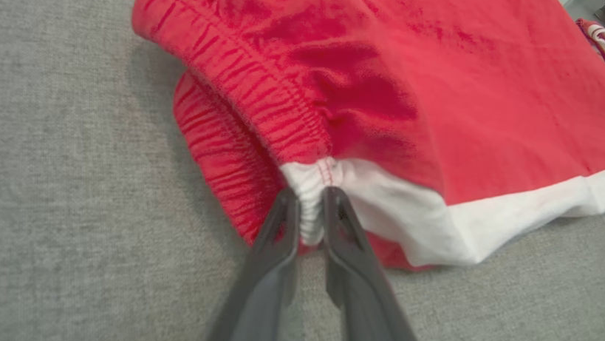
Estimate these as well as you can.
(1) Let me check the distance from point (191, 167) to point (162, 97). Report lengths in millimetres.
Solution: 29mm
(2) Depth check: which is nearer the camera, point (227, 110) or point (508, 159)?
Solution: point (227, 110)
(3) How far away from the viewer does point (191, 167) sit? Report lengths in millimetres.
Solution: 117mm
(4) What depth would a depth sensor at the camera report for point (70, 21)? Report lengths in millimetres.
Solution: 125mm
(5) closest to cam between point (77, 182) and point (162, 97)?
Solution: point (77, 182)
